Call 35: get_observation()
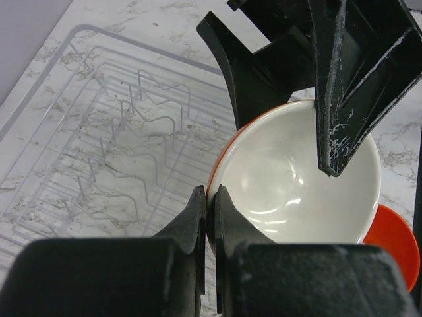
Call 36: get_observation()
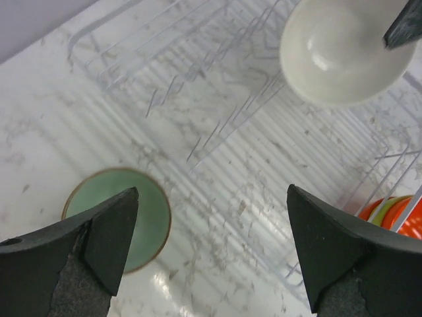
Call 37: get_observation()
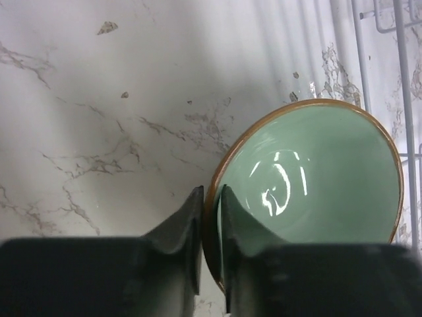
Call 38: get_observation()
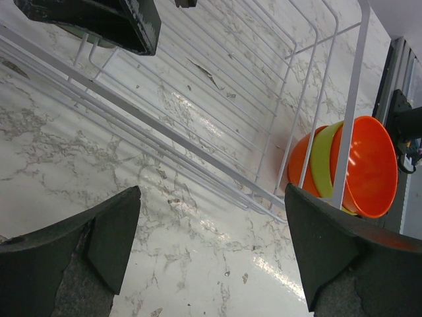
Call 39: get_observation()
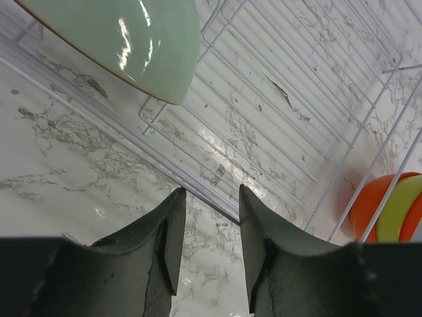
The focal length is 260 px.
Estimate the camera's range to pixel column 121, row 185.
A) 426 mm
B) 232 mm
B
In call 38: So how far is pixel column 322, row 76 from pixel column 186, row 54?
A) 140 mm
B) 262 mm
B
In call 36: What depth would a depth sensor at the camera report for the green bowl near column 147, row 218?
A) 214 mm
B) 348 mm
B
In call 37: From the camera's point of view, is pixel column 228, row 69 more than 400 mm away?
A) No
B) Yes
A
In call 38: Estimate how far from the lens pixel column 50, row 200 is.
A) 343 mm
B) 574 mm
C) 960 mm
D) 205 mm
D
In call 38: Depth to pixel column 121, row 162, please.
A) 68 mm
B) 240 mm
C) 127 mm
B
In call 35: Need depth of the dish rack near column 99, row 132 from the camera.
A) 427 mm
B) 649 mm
A
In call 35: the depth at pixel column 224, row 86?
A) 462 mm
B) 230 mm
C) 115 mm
A
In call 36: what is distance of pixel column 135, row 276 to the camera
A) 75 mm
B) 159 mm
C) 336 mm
C
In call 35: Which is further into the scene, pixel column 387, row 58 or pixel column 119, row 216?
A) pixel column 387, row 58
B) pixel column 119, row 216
B
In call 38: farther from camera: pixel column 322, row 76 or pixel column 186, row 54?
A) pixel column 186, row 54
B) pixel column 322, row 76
B
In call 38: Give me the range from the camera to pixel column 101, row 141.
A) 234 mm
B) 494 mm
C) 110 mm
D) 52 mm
A
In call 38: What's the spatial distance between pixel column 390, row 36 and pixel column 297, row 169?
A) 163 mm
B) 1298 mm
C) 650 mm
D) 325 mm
C
